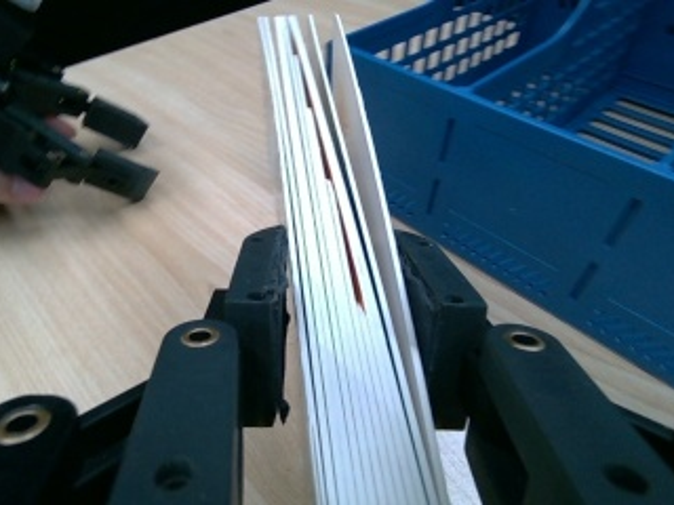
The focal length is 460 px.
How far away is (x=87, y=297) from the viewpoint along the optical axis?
234 mm

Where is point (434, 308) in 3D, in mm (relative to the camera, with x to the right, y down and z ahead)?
(16, 10, 80)

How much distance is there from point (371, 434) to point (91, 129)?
31.7 cm

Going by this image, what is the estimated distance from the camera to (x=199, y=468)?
4.7cm

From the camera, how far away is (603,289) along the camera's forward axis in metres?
0.21

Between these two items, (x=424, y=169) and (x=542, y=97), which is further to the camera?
(x=542, y=97)

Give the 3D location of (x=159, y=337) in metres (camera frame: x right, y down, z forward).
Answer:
(-0.088, 0.042, 0.219)

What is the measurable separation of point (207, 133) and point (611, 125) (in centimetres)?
30.7

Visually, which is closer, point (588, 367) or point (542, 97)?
point (588, 367)

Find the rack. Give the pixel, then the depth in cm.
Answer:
(536, 158), 20.1 cm

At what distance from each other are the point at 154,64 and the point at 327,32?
185 mm

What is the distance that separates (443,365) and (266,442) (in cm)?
13.0

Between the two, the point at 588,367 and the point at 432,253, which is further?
the point at 588,367

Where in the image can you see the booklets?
[316,158]

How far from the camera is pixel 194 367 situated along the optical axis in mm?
64

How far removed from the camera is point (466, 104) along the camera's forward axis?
210 mm

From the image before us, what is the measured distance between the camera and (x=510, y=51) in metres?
0.41

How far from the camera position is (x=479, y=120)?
210 millimetres

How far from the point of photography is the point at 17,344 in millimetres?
213
